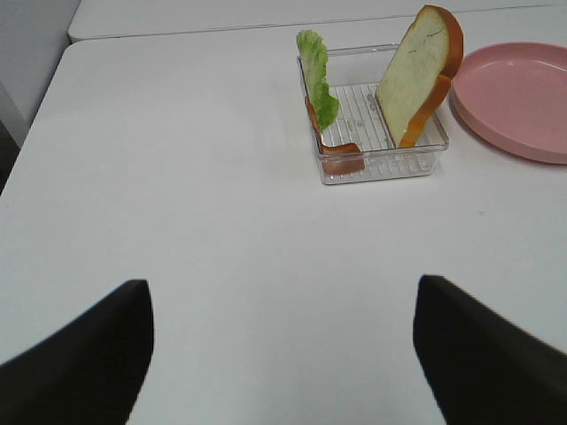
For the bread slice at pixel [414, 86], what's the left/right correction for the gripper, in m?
Looks like 0.147 meters to the right.
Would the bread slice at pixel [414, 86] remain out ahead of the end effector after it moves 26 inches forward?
Nope
